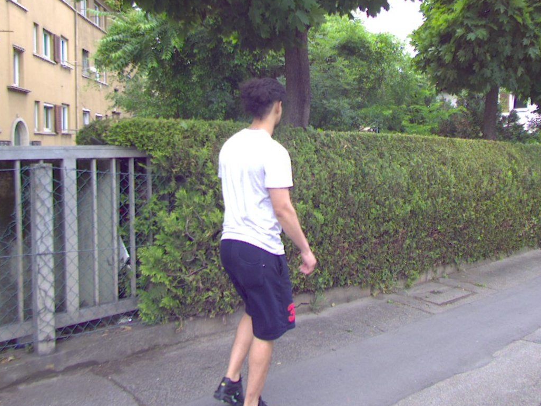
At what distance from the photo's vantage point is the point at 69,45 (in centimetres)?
2408

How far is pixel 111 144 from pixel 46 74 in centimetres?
2005

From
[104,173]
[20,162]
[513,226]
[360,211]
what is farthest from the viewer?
[513,226]

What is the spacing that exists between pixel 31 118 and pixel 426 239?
1798 cm

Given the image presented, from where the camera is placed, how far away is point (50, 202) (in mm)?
3091

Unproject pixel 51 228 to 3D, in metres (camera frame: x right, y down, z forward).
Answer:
(-1.39, 0.15, 3.33)

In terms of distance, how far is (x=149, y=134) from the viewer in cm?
355

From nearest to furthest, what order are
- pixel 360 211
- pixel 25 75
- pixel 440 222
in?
pixel 360 211, pixel 440 222, pixel 25 75

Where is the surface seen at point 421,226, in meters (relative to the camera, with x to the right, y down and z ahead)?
(1.64, 0.24, 5.72)

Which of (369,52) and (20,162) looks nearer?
(20,162)

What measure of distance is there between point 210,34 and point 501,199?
172 inches

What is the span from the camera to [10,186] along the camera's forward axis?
3162mm

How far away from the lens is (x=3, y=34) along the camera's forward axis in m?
17.2

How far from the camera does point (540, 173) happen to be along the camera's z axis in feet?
25.2

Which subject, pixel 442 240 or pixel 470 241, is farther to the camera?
pixel 470 241

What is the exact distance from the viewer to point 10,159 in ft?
10.3

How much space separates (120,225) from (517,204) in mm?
5711

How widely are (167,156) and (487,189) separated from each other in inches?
179

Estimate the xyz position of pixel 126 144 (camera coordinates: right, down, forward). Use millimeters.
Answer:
(-973, -382, 3499)

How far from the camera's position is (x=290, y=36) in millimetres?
4507

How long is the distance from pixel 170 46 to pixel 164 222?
28.2 ft

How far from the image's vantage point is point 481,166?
653 cm

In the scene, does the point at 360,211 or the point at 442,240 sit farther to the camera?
the point at 442,240
